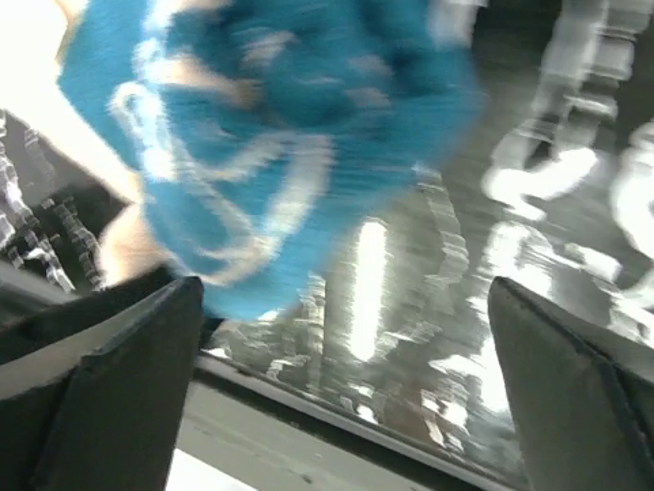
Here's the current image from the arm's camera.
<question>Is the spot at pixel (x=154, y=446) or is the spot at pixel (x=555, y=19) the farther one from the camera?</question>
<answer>spot at pixel (x=555, y=19)</answer>
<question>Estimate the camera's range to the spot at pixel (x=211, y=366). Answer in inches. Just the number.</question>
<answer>14.0</answer>
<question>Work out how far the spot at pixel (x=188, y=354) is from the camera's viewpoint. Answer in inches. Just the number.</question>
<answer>5.5</answer>
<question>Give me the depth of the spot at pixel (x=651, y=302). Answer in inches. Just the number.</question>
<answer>7.0</answer>
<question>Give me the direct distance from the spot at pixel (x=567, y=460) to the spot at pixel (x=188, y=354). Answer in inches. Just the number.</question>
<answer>3.6</answer>
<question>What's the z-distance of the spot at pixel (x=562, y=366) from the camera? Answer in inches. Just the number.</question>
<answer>3.9</answer>
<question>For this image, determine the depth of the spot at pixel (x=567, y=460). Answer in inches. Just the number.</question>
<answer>3.9</answer>
